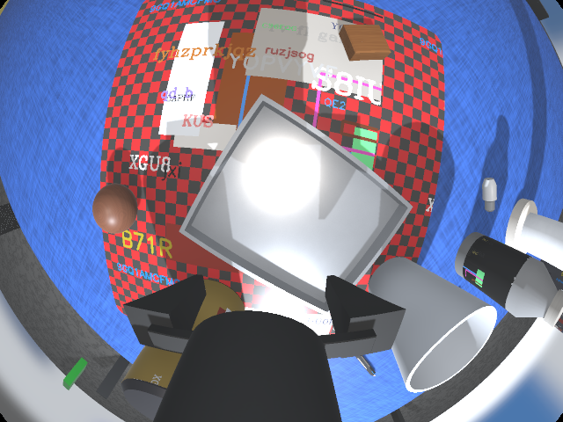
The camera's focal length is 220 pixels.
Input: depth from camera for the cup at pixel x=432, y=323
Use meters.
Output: roughly 0.091 meters
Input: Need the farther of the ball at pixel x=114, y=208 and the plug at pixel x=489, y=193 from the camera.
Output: the plug
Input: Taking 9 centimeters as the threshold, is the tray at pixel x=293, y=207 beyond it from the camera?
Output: yes
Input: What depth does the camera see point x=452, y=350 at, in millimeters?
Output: roughly 108 millimeters
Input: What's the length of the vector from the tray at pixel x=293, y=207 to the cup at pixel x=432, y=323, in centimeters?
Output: roughly 12.8 centimeters
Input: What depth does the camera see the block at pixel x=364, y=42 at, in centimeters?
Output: roughly 12.5 centimeters
